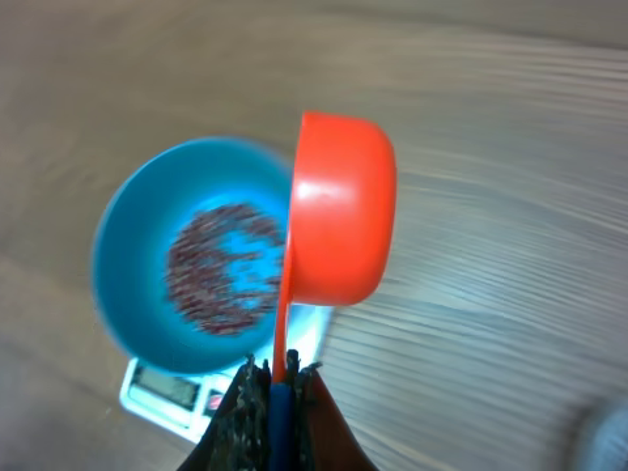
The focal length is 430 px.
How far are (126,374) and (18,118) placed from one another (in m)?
0.36

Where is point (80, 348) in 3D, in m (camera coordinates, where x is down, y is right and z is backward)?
(0.111, -0.229, -0.402)

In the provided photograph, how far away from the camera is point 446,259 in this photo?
357 mm

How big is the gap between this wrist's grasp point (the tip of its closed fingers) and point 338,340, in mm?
269

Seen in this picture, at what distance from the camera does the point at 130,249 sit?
0.33m

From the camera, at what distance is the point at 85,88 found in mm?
487

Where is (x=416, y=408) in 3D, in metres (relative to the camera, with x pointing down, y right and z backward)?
(0.134, 0.079, -0.332)

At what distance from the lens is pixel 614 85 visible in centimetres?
36.7

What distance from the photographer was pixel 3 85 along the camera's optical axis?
1.697 ft

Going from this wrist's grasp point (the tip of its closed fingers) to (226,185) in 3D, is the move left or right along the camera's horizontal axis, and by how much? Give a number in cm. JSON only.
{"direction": "left", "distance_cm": 6.8}

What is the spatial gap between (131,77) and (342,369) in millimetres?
395

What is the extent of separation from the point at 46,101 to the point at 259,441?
0.57 metres

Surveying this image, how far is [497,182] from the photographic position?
365 millimetres

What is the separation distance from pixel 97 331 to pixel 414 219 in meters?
0.32

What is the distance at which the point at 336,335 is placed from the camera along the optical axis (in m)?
0.36

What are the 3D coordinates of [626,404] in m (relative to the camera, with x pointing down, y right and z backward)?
(0.119, 0.219, -0.308)

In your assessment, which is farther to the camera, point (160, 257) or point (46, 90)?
point (46, 90)

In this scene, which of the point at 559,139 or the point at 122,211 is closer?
the point at 122,211

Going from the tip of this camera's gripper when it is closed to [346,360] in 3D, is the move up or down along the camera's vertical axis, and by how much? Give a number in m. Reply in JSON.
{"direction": "down", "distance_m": 0.069}

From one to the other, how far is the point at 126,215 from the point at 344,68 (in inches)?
9.94

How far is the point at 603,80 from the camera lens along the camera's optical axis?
0.37m

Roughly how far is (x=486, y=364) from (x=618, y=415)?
89 millimetres

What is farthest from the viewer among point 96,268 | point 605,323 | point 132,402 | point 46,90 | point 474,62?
point 46,90

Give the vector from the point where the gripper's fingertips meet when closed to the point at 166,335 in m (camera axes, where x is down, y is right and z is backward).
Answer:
(0.042, -0.107, -0.225)

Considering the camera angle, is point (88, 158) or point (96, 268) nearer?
point (96, 268)

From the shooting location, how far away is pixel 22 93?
0.51 m

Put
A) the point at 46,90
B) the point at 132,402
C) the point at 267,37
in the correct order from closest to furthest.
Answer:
the point at 132,402
the point at 267,37
the point at 46,90
